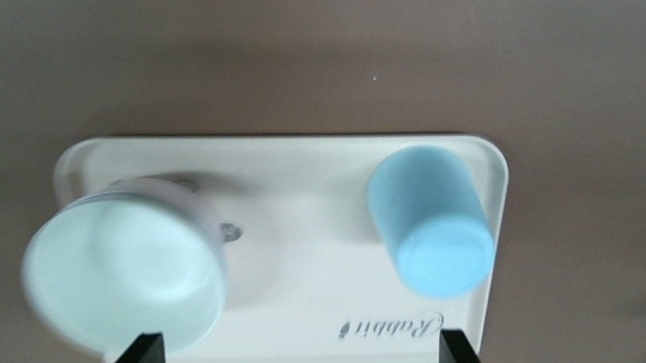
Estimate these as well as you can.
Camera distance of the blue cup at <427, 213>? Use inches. Roughly 9.9 in
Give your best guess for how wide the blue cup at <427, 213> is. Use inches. Roughly 2.3 in
